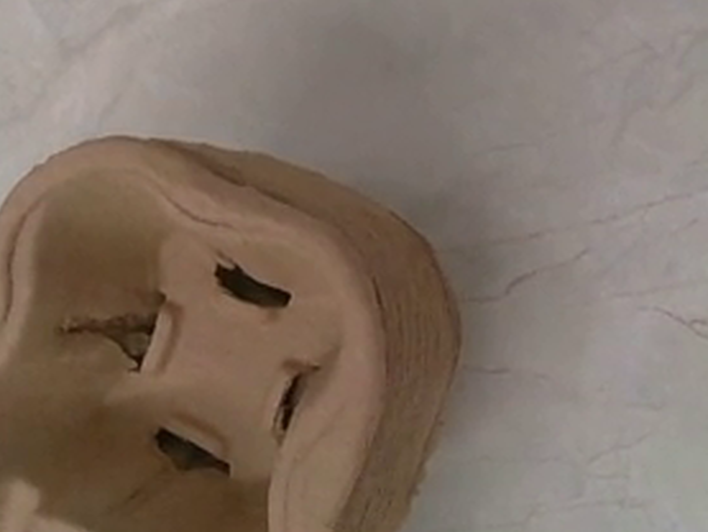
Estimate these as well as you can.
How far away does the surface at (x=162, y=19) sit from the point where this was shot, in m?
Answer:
Relative to the camera, the surface at (x=162, y=19) sits at a depth of 0.348 m.
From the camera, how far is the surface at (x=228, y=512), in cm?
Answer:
Along the camera's viewing axis, the surface at (x=228, y=512) is 25.7 cm out.
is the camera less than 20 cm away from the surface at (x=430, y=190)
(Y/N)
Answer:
N
